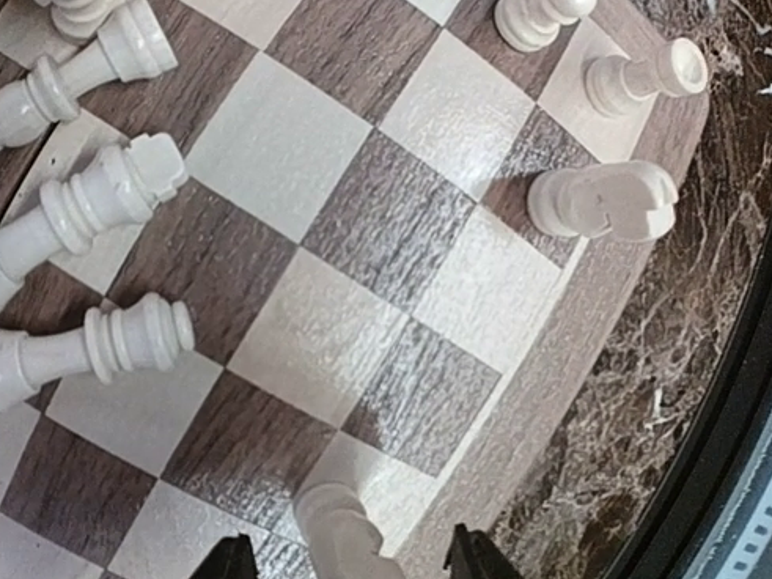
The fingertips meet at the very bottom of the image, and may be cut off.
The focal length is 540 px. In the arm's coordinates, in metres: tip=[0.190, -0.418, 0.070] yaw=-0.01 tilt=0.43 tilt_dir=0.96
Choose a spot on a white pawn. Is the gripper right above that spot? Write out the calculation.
White pawn: pixel (530, 14)
Going straight down, the gripper lands at: (352, 559)
Offset right in the image ≈ 0.049 m
Offset up in the image ≈ 0.110 m
Image right, in the arm's axes = (cos(yaw), sin(yaw)) = (cos(-0.01), sin(-0.01)) = (1.000, -0.010)
Image up, in the arm's axes = (-sin(yaw), cos(yaw)) = (0.010, 1.000)
Move = offset right × image right + offset up × image up = 0.049 × (1.000, -0.010) + 0.110 × (0.010, 1.000) = (0.050, 0.110) m
Goal = tip + move = (0.190, -0.418) + (0.050, 0.110) = (0.240, -0.308) m
Length of the move = √(0.050² + 0.110²) = 0.121 m
Lined up (within 0.02 m)? 0.121 ≥ 0.02, so no
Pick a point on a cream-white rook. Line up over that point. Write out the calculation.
Cream-white rook: pixel (131, 49)
Going straight down, the gripper lands at: (352, 559)
Offset right in the image ≈ -0.037 m
Offset up in the image ≈ 0.096 m
Image right, in the arm's axes = (cos(yaw), sin(yaw)) = (cos(-0.01), sin(-0.01)) = (1.000, -0.010)
Image up, in the arm's axes = (-sin(yaw), cos(yaw)) = (0.010, 1.000)
Move = offset right × image right + offset up × image up = -0.037 × (1.000, -0.010) + 0.096 × (0.010, 1.000) = (-0.036, 0.096) m
Goal = tip + move = (0.190, -0.418) + (-0.036, 0.096) = (0.154, -0.322) m
Length of the move = √((-0.036)² + 0.096²) = 0.103 m
Lined up to begin with (within 0.02 m)? 0.103 ≥ 0.02, so no
